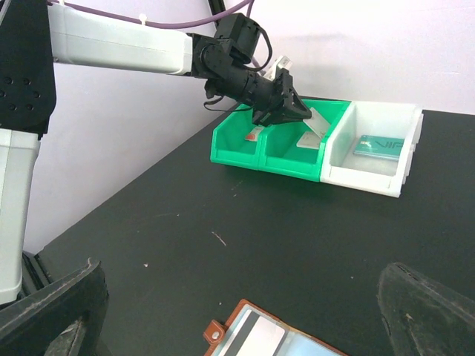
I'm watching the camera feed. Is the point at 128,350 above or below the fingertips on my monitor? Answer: Below
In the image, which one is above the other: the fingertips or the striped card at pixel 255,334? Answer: The fingertips
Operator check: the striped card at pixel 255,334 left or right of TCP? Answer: Right
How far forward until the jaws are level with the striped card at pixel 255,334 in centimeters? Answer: 16 cm
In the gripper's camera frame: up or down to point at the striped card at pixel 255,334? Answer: Down
